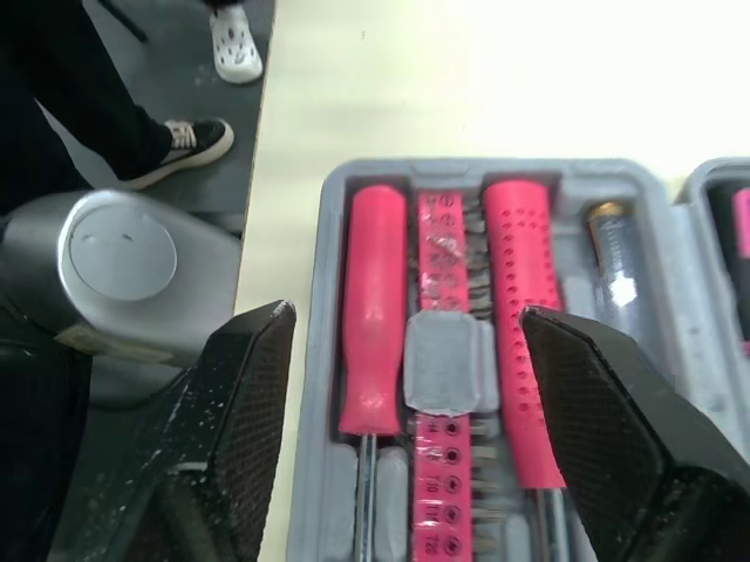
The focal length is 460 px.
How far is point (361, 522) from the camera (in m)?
0.129
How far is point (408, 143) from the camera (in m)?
0.196
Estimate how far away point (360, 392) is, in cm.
13.5
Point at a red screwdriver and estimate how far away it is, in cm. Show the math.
Location: (372, 353)
Opposite edges: (346, 372), (398, 374)
Apparent size = sqrt((398 - 346)^2 + (374 - 372)^2) = 52 px
Physical size: about 1.6 cm
Depth = focal length * physical size / apparent size = 460 * 1.6 / 52 = 14.2 cm
